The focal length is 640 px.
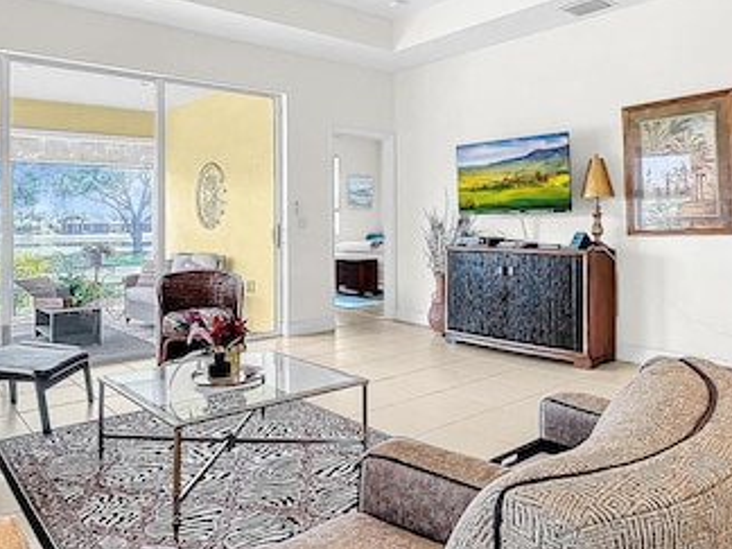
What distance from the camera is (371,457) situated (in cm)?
166

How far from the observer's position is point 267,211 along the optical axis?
246 inches

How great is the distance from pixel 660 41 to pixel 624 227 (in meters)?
1.46

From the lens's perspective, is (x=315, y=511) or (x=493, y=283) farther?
(x=493, y=283)

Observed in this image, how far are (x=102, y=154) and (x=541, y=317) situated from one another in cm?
384

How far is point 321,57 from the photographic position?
6228mm

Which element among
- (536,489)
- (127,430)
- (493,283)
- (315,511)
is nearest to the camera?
(536,489)

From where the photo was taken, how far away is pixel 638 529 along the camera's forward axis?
55 centimetres

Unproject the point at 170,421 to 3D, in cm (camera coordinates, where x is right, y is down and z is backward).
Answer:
(-74, 54, -247)

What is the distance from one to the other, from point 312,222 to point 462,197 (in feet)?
4.93

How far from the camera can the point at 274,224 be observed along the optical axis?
245 inches

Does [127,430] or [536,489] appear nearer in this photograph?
[536,489]

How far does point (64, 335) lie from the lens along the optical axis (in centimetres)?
492

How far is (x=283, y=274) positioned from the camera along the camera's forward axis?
6.25m

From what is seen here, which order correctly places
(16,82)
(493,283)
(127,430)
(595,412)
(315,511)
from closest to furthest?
(595,412)
(315,511)
(127,430)
(16,82)
(493,283)

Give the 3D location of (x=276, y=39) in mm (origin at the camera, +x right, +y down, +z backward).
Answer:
(-815, -2156, -5596)

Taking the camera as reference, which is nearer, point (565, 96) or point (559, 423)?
point (559, 423)

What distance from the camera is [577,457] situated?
2.20 feet

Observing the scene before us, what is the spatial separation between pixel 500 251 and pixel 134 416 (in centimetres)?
320

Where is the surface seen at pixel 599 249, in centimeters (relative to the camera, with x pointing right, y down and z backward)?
(187, -22, -513)

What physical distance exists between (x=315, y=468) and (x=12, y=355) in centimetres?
173

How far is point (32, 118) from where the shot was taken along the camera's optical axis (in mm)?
4811

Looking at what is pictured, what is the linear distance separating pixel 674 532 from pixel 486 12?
17.4 ft
